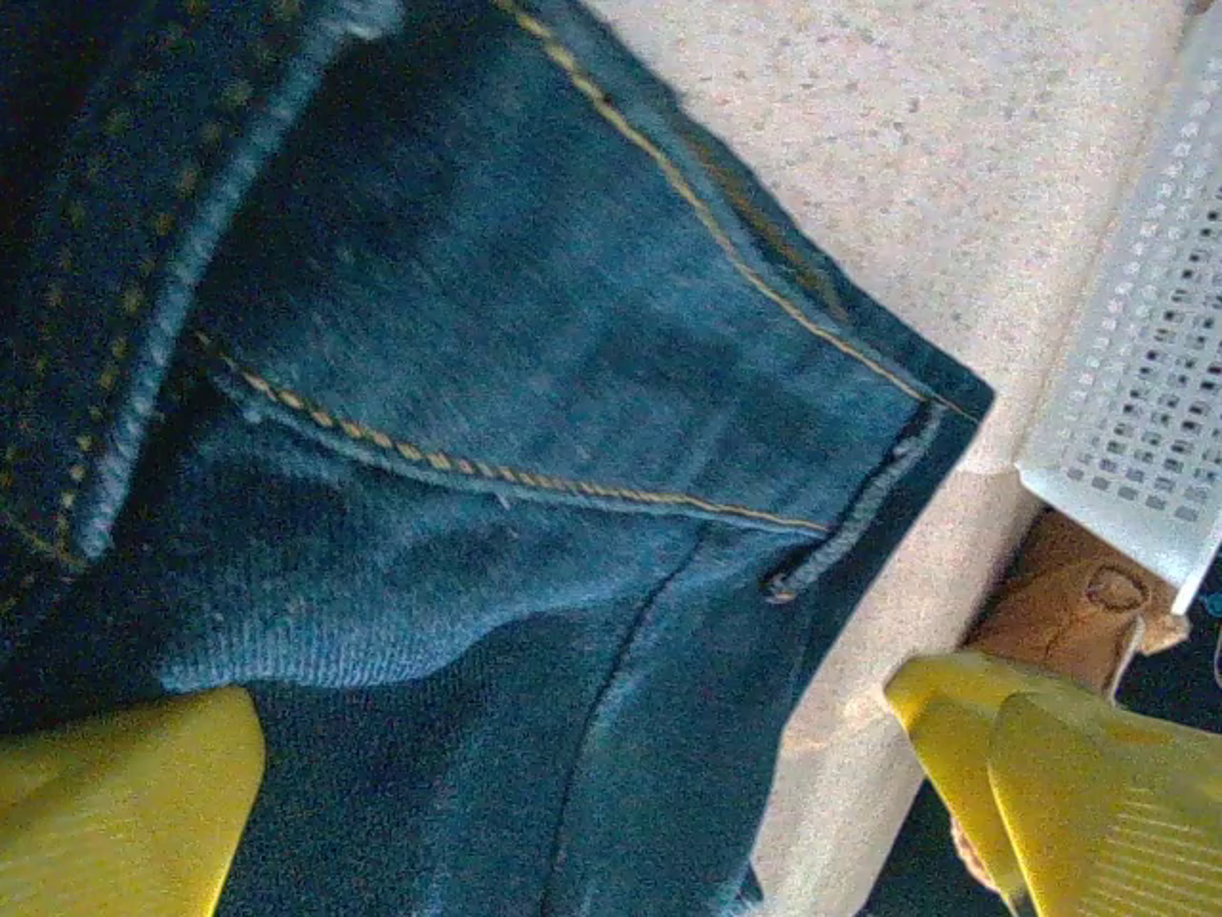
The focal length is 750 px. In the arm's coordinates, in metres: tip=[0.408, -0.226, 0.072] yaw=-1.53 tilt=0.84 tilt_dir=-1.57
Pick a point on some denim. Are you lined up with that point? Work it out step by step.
Denim: at (497, 383)
Where the gripper would land if lowered straight down: (469, 619)
Offset right in the picture ≈ 0.012 m
Offset up in the picture ≈ 0.034 m
Picture right, in the arm's axes = (cos(yaw), sin(yaw)) = (cos(-1.53), sin(-1.53)) = (0.041, -0.999)
Picture up, in the arm's axes = (-sin(yaw), cos(yaw)) = (0.999, 0.041)
Move = offset right × picture right + offset up × picture up = 0.012 × (0.041, -0.999) + 0.034 × (0.999, 0.041) = (0.034, -0.011) m
Target = tip + move = (0.408, -0.226) + (0.034, -0.011) = (0.442, -0.237) m
Length of the move = √(0.034² + (-0.011)²) = 0.036 m
Lined up (within 0.02 m)? 0.036 ≥ 0.02, so no
